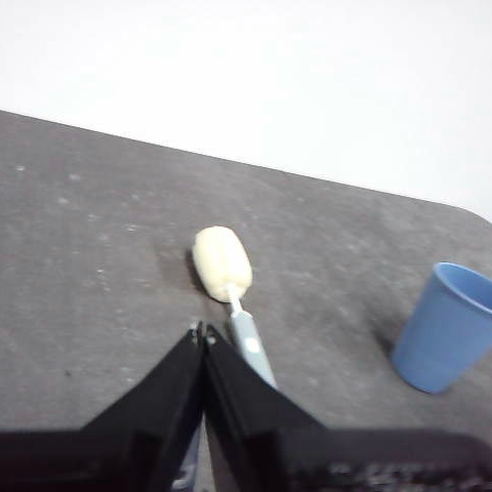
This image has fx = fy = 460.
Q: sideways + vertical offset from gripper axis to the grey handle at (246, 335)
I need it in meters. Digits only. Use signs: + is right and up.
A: (0.038, -0.140)
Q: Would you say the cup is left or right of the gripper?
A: right
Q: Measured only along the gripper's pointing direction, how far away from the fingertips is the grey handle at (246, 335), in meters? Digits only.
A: 0.234
